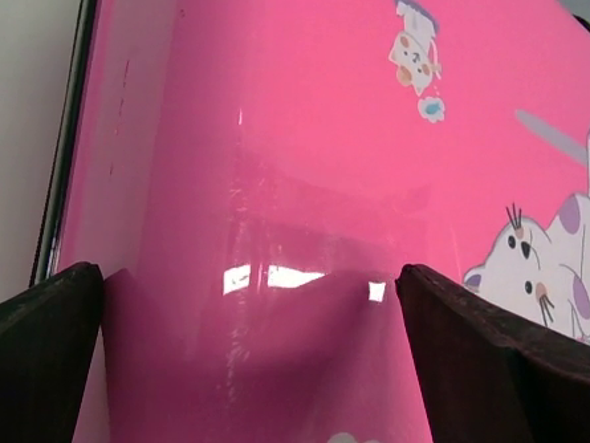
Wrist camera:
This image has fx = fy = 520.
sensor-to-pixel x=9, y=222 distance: 27.0 centimeters
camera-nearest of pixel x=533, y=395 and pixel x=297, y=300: Pixel x=533, y=395
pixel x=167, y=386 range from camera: 11.8 centimeters
